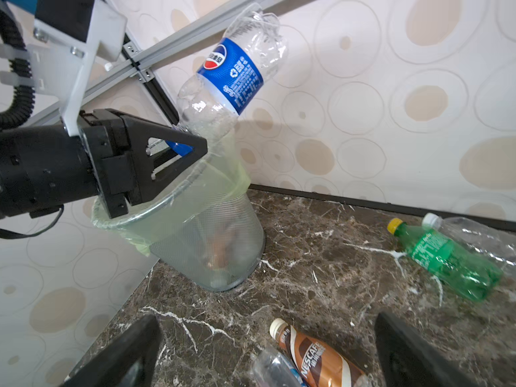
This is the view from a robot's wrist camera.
Is the green bottle at (468, 273) too wide to be grasped by fingers that can open only to 8 cm?
Answer:
no
The green bottle at (468, 273) stays where it is. Does the white cap at (277, 323) need to be moved left or right to reach it?
Answer:
right
Taking the green bottle at (468, 273) as the fixed target, in which direction, right or left, must the brown-labelled bottle at (335, 378) travel within the frame?
Answer:
right
